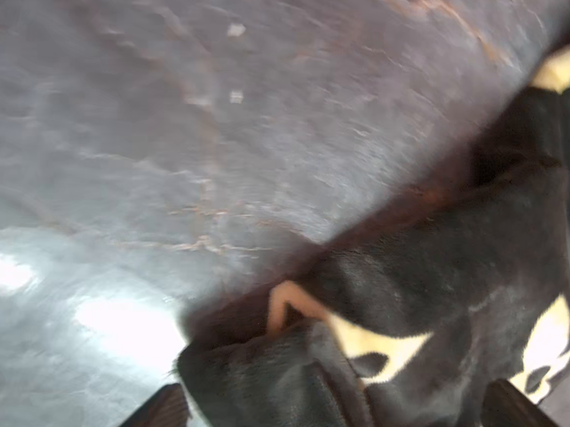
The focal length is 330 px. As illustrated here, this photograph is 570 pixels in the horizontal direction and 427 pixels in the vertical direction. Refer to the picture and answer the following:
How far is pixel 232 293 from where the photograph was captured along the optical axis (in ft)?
0.647

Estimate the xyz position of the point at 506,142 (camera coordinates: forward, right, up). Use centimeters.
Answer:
(21.0, 15.5, 4.6)

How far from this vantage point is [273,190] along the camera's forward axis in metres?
0.190

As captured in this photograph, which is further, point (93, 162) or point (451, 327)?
point (451, 327)

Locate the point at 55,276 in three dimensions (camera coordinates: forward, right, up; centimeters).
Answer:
(17.2, -10.4, -2.7)

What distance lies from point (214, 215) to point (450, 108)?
0.165 m

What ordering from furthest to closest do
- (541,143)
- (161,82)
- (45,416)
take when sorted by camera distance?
1. (541,143)
2. (45,416)
3. (161,82)

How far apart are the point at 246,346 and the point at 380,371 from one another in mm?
91

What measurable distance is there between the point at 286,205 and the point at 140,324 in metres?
0.096

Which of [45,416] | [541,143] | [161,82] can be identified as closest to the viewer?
[161,82]

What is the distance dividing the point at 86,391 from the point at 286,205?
0.135m

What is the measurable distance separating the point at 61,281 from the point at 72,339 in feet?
0.093

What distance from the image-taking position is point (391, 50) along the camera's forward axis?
0.190 m

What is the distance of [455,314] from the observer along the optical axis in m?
0.192

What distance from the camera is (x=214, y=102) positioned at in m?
0.172

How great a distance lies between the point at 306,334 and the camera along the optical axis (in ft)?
0.571

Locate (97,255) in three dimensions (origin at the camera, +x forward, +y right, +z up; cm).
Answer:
(17.4, -8.7, -1.8)

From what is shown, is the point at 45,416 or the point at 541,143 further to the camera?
the point at 541,143

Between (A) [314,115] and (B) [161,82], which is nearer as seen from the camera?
(B) [161,82]

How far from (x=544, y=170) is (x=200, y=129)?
195mm

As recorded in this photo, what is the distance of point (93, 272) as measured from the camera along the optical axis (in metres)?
0.176

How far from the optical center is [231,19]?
165mm

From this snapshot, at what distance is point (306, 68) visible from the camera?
7.07 inches
